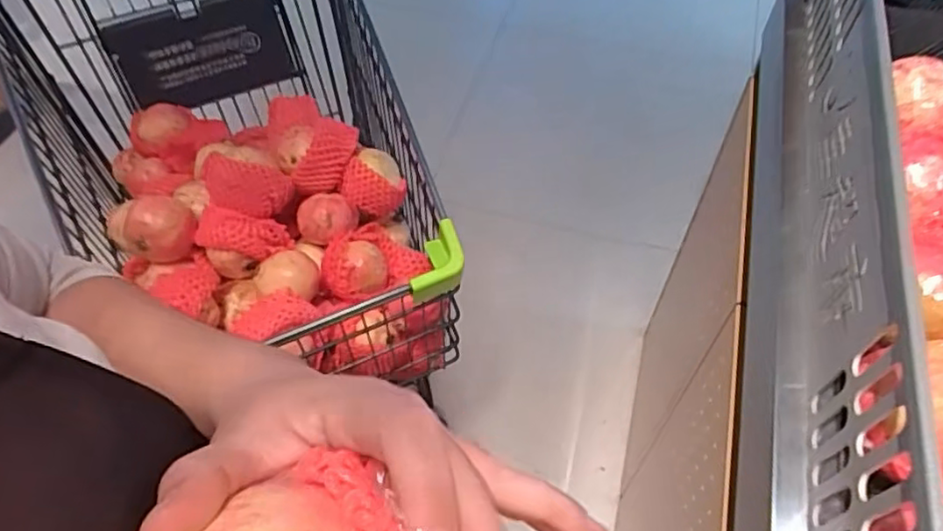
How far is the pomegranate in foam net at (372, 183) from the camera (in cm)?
84.0
